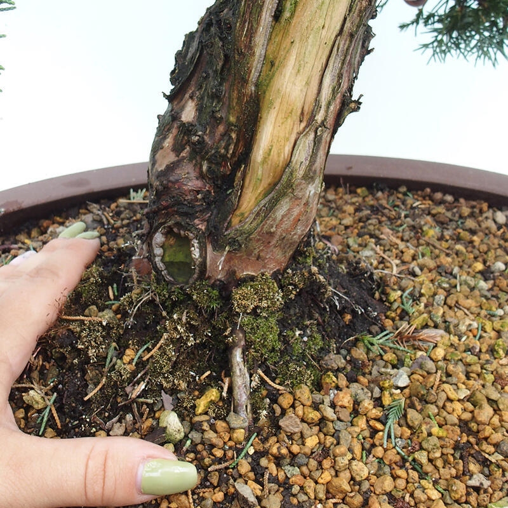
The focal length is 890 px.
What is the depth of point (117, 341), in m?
0.271
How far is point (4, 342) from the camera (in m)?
0.259
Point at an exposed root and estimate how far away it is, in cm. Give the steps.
Position in the image: (240, 376)
Opposite edges: (236, 328), (248, 422)
Span in pixels = √((248 - 236)² + (422 - 328)²) = 95 px
Physical span ≈ 2.8 cm
Distance from the camera = focal length × physical span / span in pixels = 890 × 2.8 / 95 = 26.2 cm
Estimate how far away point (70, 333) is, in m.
0.269
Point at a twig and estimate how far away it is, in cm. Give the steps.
Position in the image: (82, 318)
Opposite edges: (60, 317), (104, 319)
Span in pixels = √((104 - 60)² + (319 - 317)²) = 44 px
Physical span ≈ 1.4 cm
Distance from the camera = focal length × physical span / span in pixels = 890 × 1.4 / 44 = 28.3 cm
